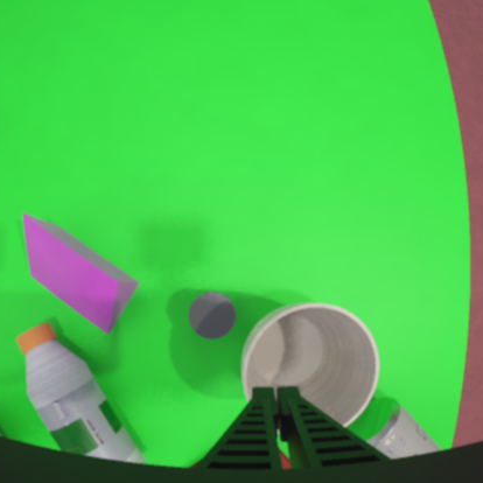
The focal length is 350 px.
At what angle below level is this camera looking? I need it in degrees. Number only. 82
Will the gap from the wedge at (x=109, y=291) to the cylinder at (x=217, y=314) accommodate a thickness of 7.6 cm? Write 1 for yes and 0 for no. 0
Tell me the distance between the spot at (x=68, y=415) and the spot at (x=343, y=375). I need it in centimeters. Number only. 19.4
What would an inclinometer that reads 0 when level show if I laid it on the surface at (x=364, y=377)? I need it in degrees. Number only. 88
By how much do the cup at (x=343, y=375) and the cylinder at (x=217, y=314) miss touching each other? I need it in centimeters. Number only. 1.3
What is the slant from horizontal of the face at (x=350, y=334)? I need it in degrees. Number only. 85
